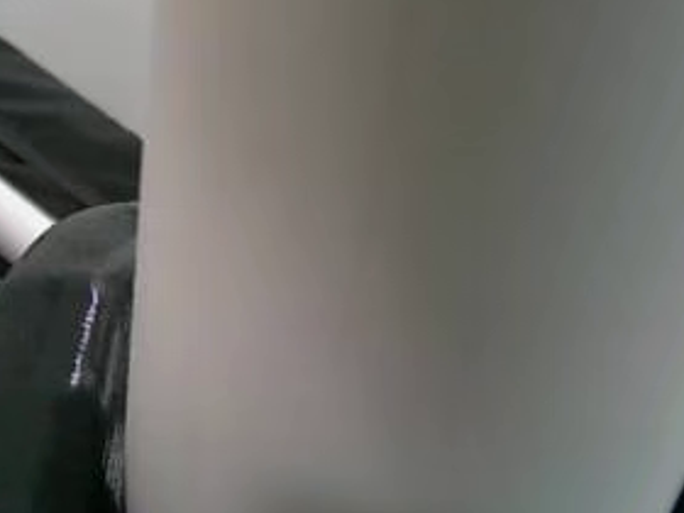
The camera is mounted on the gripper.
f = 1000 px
| distance between the spot at 682,291 and the spot at 331,64 (inches) | 1.1 |
| direct distance the spot at 643,54–the spot at 682,299 (inches) | 0.7 |
| distance camera to the spot at 682,299 (inches) | 2.6 |
| measured depth of the spot at 331,64 (inches) | 2.2 |
| depth to the spot at 528,199 (inches) | 2.3 |
| the spot at 477,45 z-depth (inches) | 2.1 |
